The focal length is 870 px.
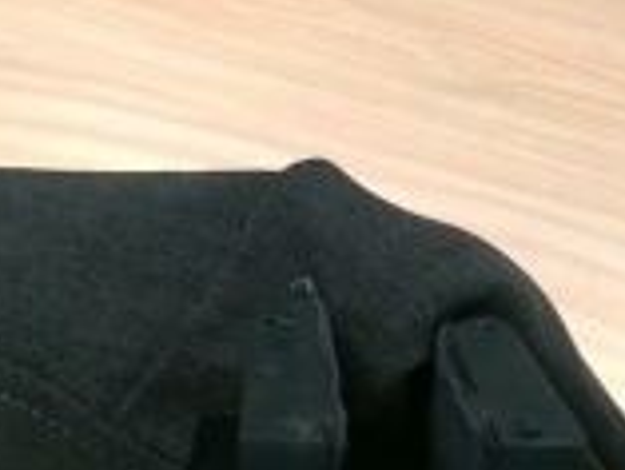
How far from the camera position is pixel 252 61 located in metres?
0.309

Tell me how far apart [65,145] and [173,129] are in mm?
36

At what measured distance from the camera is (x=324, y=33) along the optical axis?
12.37 inches

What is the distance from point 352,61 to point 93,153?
94 millimetres

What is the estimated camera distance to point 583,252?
259mm

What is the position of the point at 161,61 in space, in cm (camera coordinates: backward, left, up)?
(-31.1, 5.4, 6.1)

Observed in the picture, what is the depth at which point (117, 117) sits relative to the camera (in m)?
0.298

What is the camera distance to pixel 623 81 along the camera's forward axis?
294 mm

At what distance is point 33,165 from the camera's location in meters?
0.289

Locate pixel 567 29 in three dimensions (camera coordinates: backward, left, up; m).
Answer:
(-0.308, -0.088, 0.070)

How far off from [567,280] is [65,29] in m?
0.199

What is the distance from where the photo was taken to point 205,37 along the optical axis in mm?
316

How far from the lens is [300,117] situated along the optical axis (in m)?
0.293

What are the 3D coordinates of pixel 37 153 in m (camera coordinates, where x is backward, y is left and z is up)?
(-0.291, 0.092, 0.027)

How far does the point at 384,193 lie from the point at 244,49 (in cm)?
7.9

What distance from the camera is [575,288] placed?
0.829ft
